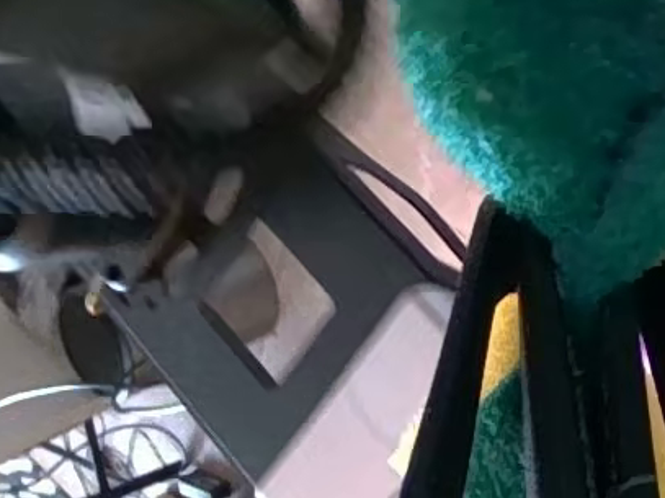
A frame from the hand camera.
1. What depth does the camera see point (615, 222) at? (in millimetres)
99
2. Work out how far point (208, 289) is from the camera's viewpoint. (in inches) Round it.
20
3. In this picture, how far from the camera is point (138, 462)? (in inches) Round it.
94
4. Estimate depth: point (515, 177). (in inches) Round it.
4
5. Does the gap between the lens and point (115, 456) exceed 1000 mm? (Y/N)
Y
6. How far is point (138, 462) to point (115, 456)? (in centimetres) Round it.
5
